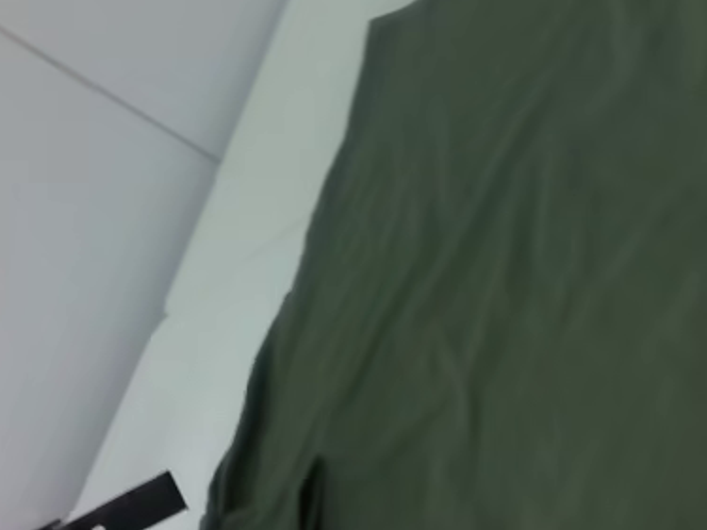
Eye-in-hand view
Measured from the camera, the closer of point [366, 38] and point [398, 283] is point [398, 283].
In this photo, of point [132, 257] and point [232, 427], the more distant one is point [132, 257].
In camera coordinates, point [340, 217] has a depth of 722 mm.
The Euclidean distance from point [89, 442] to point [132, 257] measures 180 mm.
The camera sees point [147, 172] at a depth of 1118 mm.
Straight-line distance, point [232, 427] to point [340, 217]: 150 mm.
